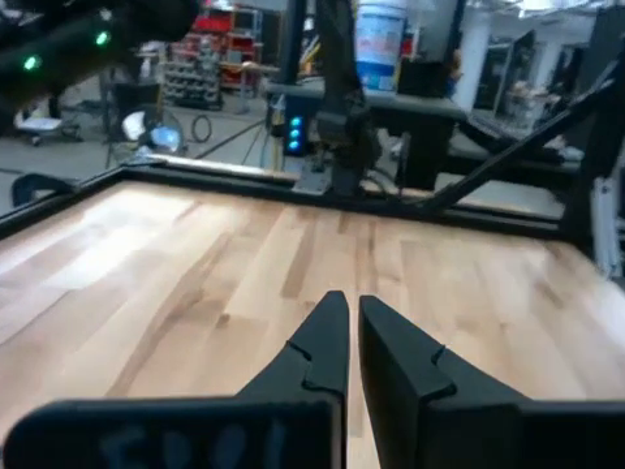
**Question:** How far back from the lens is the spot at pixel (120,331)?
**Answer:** About 0.346 m

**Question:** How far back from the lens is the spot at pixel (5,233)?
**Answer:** About 0.471 m

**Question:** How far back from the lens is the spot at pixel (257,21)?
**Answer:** About 4.645 m

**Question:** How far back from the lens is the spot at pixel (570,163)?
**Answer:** About 0.904 m

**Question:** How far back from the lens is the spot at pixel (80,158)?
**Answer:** About 3.593 m

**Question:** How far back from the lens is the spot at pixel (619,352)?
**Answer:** About 0.391 m

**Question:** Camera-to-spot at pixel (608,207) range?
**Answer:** About 0.600 m

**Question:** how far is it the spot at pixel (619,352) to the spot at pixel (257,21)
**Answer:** About 4.993 m

